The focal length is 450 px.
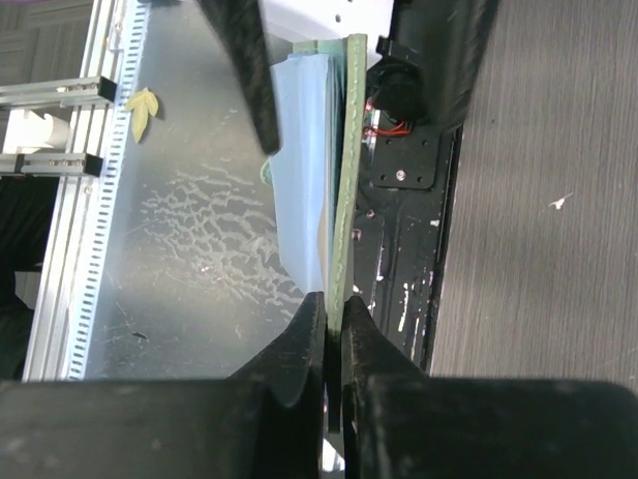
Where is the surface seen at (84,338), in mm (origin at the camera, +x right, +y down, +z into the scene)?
(-334, 142, 650)

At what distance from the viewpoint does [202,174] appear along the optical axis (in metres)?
0.595

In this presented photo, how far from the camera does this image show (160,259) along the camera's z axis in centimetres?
60.7

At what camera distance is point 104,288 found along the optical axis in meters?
0.645

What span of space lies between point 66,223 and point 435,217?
0.554m

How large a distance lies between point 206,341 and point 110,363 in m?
0.166

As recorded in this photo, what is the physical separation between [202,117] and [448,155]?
333 mm

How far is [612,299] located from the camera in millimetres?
385

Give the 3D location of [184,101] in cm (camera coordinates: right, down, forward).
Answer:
(-18.3, -18.8, 62.3)

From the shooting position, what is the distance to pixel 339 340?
0.099 metres

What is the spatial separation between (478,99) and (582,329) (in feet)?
0.816

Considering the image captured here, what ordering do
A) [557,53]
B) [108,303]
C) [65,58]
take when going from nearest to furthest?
[557,53]
[108,303]
[65,58]

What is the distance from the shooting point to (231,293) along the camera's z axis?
0.553 metres

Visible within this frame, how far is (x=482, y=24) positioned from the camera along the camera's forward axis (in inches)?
3.99

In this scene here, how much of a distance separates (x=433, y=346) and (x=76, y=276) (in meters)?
0.527

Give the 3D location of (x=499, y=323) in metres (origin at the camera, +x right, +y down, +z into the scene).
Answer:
(0.176, 0.081, 0.423)

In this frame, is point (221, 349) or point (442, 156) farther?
point (221, 349)

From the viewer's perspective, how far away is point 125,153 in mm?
658

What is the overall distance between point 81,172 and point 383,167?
1.465 ft

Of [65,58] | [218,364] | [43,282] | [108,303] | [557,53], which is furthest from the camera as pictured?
[65,58]

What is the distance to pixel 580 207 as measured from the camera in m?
0.405

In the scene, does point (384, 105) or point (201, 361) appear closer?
point (384, 105)

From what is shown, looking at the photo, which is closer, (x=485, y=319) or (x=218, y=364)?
(x=485, y=319)
